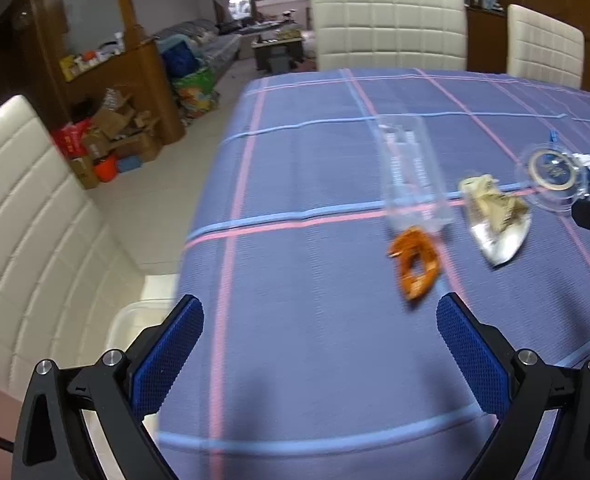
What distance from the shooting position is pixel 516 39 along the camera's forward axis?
1.590 ft

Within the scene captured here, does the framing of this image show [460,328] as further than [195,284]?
No

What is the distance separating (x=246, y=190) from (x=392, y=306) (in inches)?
6.86

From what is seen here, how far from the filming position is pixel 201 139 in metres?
2.058

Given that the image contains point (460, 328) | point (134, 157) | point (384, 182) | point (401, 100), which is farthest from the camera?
point (134, 157)

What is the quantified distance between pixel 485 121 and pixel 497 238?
0.800 ft

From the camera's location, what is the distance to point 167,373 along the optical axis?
0.263 ft

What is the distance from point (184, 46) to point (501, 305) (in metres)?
2.877

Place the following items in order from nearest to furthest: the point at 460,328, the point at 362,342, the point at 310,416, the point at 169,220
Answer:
the point at 460,328
the point at 310,416
the point at 362,342
the point at 169,220

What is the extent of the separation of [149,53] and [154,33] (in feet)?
7.175

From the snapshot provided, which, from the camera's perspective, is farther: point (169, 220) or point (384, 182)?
point (169, 220)

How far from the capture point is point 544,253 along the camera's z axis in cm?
16.9

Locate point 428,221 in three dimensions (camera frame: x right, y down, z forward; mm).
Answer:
(107, -14, 213)

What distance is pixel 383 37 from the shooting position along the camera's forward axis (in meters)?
0.531

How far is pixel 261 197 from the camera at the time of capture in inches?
10.27

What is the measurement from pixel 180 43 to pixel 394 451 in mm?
2913

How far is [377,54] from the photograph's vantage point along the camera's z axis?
56.1 cm

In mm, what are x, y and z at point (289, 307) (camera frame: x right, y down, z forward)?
(-4, 45, 185)

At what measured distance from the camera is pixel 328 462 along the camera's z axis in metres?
0.117

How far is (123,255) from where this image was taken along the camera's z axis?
53.8 cm

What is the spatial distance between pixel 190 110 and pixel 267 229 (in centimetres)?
254.4

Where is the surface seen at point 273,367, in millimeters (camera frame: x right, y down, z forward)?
(-14, 77, 159)

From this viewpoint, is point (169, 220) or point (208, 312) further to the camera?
point (169, 220)
